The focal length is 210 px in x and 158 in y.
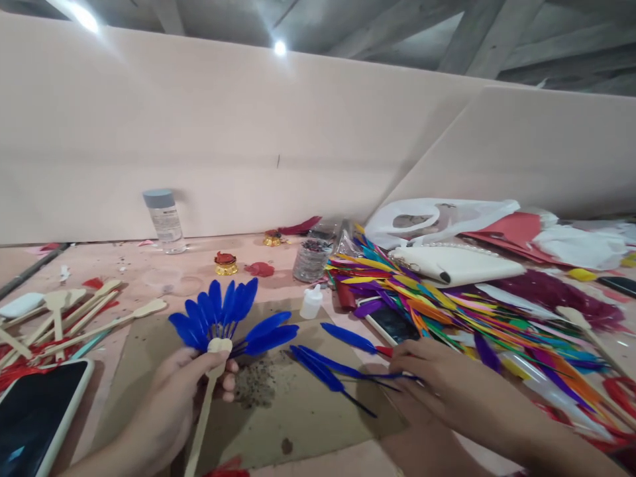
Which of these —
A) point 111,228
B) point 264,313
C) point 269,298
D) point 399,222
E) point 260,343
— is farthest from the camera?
point 399,222

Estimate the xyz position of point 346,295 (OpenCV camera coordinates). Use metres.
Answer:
(0.050, 0.143, 0.421)

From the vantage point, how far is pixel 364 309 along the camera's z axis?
0.41 metres

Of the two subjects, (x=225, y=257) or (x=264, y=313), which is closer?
(x=264, y=313)

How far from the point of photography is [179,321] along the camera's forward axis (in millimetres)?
249

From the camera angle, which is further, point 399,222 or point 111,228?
point 399,222

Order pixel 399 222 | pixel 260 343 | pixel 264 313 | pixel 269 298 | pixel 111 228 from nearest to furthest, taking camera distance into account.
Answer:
pixel 260 343 < pixel 264 313 < pixel 269 298 < pixel 111 228 < pixel 399 222

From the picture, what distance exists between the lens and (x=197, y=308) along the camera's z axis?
26.6cm

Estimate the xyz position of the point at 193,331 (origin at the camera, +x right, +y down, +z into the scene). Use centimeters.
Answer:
(-15.7, 15.7, 23.8)

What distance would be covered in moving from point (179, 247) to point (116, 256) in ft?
0.48

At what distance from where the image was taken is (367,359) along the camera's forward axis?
12.88 inches

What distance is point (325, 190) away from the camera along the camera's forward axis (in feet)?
2.07

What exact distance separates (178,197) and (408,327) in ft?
1.97

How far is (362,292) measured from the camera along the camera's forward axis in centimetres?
44.9

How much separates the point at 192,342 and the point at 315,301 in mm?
185

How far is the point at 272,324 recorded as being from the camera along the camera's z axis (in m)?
0.28

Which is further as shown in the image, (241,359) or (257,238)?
(257,238)

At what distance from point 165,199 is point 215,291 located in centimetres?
28.6

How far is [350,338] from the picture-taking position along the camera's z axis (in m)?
0.35

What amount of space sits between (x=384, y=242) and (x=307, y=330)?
391 mm

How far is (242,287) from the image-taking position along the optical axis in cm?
30.7

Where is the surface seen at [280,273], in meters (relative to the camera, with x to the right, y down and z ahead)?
(-0.087, 0.106, 0.475)

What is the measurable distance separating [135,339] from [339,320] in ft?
1.07
